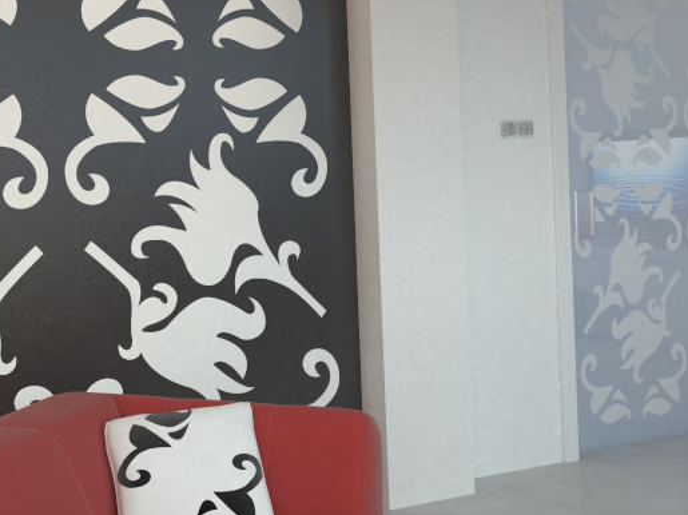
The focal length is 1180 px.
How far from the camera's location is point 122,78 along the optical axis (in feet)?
14.3

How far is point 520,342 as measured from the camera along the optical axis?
5.22 metres

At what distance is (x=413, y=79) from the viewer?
4684 mm

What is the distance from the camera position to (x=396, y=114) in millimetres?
4656

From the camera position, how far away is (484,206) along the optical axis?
5.10 m

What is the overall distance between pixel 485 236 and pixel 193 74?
1474 millimetres

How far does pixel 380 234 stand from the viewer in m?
4.65

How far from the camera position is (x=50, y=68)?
424 cm

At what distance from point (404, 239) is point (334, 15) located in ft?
3.11

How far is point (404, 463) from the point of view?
4.74 meters

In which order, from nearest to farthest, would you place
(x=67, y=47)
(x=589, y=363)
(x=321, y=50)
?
(x=67, y=47) < (x=321, y=50) < (x=589, y=363)

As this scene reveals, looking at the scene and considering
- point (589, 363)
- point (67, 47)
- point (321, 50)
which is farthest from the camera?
point (589, 363)

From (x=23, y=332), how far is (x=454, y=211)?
1.74 m

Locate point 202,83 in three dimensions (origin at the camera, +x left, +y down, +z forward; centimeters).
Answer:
(54, -66, 450)

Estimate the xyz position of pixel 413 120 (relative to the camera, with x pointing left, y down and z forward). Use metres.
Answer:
(-0.28, -0.55, 4.69)

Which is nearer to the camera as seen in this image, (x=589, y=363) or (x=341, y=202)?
(x=341, y=202)

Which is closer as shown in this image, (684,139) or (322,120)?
(322,120)

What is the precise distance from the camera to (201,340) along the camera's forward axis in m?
4.55

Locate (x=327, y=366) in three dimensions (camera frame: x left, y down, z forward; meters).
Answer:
(0.06, 0.44, 4.80)

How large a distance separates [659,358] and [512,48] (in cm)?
170

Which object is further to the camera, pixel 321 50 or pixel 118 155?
pixel 321 50

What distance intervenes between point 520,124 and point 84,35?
1.93 meters

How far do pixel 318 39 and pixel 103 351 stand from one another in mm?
1480
